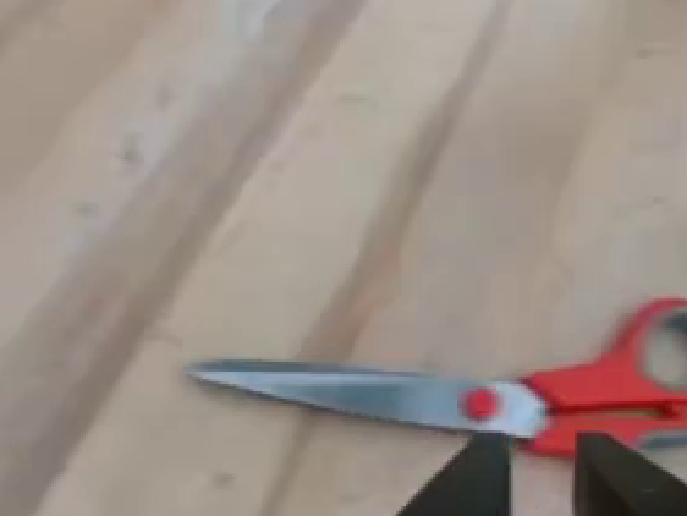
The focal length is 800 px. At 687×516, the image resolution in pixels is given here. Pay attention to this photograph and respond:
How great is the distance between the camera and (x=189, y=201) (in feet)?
0.740

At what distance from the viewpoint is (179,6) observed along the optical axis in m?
0.256

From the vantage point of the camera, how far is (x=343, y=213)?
0.242 m

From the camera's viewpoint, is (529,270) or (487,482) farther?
(529,270)

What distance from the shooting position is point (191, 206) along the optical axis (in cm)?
22.5

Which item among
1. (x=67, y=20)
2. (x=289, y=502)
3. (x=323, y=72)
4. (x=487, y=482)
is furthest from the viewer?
(x=323, y=72)

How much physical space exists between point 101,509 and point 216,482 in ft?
0.085

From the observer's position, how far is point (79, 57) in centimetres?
23.5

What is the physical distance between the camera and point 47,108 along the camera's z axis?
0.735ft

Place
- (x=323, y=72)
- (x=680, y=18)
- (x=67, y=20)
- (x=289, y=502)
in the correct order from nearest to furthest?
(x=289, y=502) < (x=67, y=20) < (x=323, y=72) < (x=680, y=18)

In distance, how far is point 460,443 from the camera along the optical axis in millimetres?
221

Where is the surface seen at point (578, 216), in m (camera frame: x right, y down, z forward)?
(0.085, -0.015, 0.278)

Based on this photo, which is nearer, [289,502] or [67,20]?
[289,502]

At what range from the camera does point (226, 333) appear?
8.31 inches

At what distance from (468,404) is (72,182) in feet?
0.395

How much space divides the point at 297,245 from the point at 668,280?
0.142 m

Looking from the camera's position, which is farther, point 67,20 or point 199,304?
point 67,20

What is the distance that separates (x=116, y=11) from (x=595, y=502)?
210 mm

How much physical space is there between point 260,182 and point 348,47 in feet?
0.218

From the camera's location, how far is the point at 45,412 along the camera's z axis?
18.8 cm

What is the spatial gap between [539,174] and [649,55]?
0.106 m

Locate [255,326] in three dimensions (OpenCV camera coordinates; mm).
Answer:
(-22, 19, 215)

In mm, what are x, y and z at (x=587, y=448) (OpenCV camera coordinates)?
(31, 24, 95)
